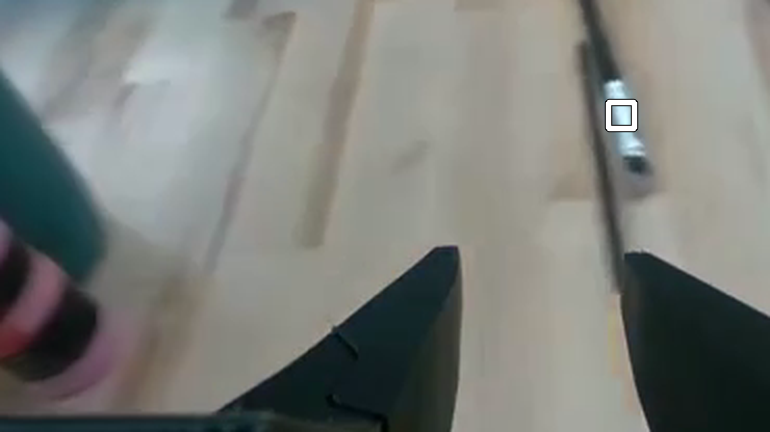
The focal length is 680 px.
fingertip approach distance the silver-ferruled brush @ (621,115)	0.163m
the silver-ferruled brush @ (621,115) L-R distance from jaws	0.045m to the right
